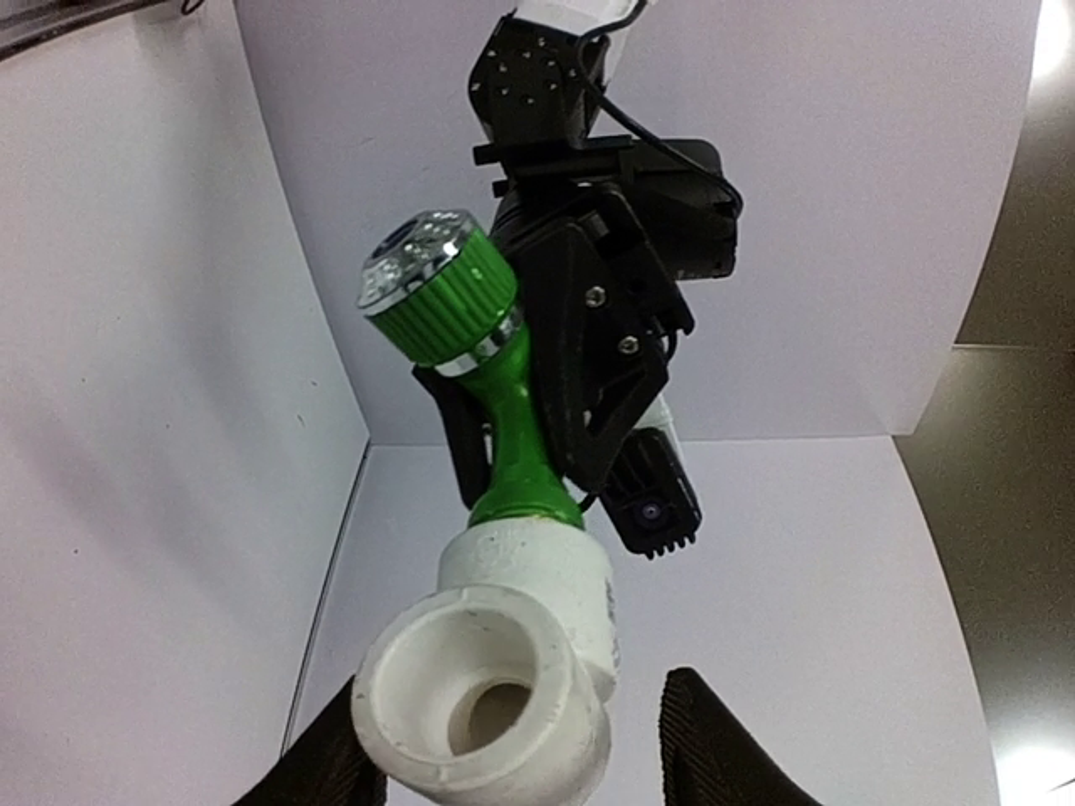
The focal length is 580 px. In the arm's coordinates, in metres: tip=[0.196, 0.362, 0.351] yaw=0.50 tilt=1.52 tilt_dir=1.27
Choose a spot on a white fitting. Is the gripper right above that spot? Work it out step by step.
White fitting: at (504, 622)
Where the gripper would land: (538, 693)
Gap right in the picture ~ -0.017 m
Gap up in the picture ~ 0.014 m
Picture right, in the arm's axes = (cos(yaw), sin(yaw)) = (cos(0.50), sin(0.50)) = (0.878, 0.479)
Picture up, in the arm's axes = (-sin(yaw), cos(yaw)) = (-0.479, 0.878)
Move = gap right * picture right + gap up * picture up = -0.017 * (0.878, 0.479) + 0.014 * (-0.479, 0.878) = (-0.022, 0.004) m
Goal = tip + move = (0.196, 0.362) + (-0.022, 0.004) = (0.174, 0.366) m
Length of the move = sqrt((-0.022)**2 + 0.004**2) = 0.022 m
Lined up (within 0.02 m)? 0.022 >= 0.02, so no
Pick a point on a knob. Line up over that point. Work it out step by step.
Knob: at (434, 287)
Where the gripper would land: (538, 693)
Gap right in the picture ~ 0.013 m (measured in the arm's xy plane; from this camera angle, the point appears left of the landing spot)
Gap up in the picture ~ 0.086 m
Picture right, in the arm's axes = (cos(yaw), sin(yaw)) = (cos(0.50), sin(0.50)) = (0.878, 0.479)
Picture up, in the arm's axes = (-sin(yaw), cos(yaw)) = (-0.479, 0.878)
Move = gap right * picture right + gap up * picture up = 0.013 * (0.878, 0.479) + 0.086 * (-0.479, 0.878) = (-0.030, 0.082) m
Goal = tip + move = (0.196, 0.362) + (-0.030, 0.082) = (0.166, 0.444) m
Length of the move = sqrt((-0.030)**2 + 0.082**2) = 0.087 m
Lined up before the move (within 0.02 m)? 0.087 >= 0.02, so no
